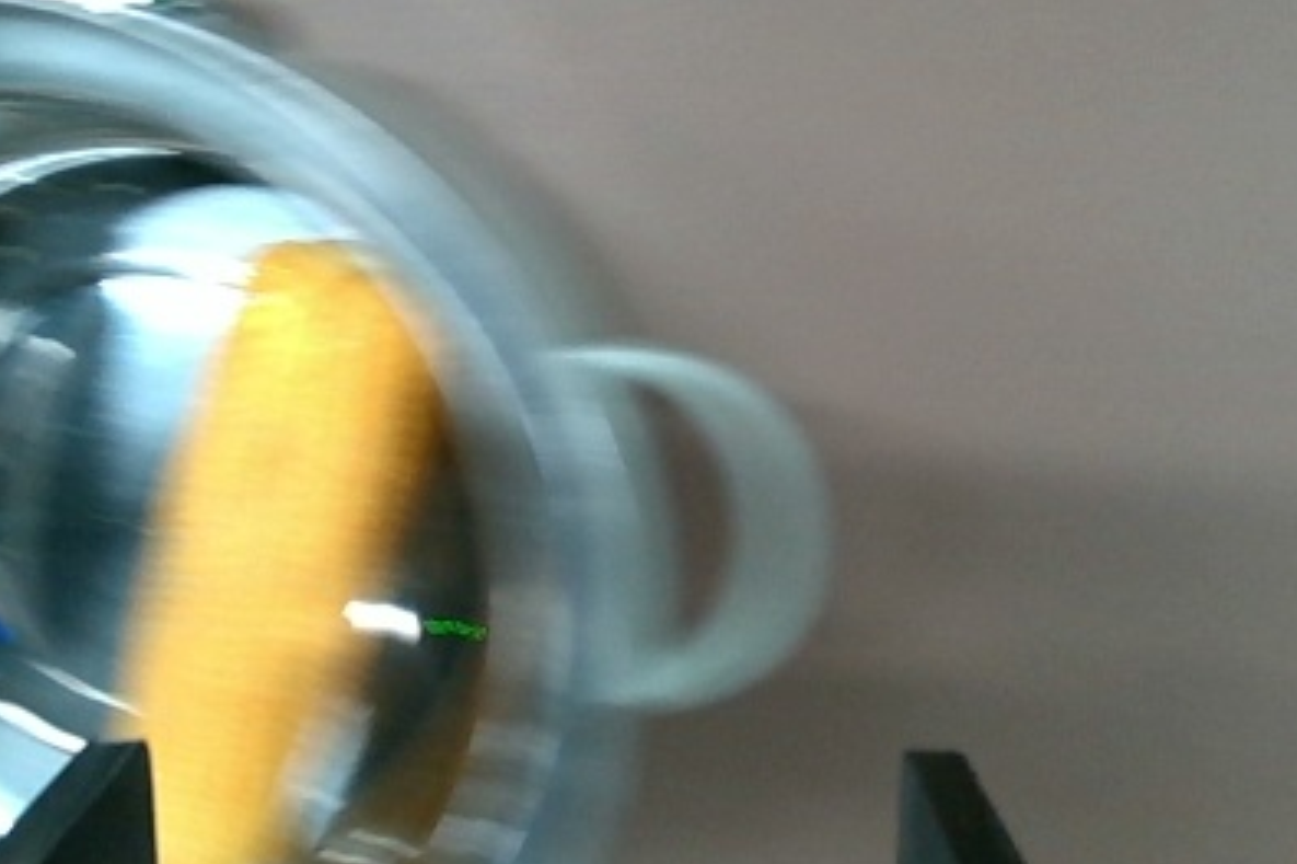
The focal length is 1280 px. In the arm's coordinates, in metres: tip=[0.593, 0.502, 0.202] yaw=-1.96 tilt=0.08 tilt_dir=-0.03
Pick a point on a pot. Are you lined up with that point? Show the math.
Pot: pixel (546, 510)
Spot straight below the gripper: (570, 622)
Gap right in the image ≈ -0.004 m
Gap up in the image ≈ 0.021 m
Image right, in the arm's axes = (cos(yaw), sin(yaw)) = (cos(-1.96), sin(-1.96)) = (-0.379, -0.925)
Image up, in the arm's axes = (-sin(yaw), cos(yaw)) = (0.925, -0.379)
Move = gap right * image right + gap up * image up = -0.004 * (-0.379, -0.925) + 0.021 * (0.925, -0.379) = (0.021, -0.004) m
Target = tip + move = (0.593, 0.502) + (0.021, -0.004) = (0.614, 0.498) m
Distance to move = sqrt(0.021^2 + (-0.004)^2) = 0.021 m
Lined up (within 0.02 m)? 0.021 >= 0.02, so no
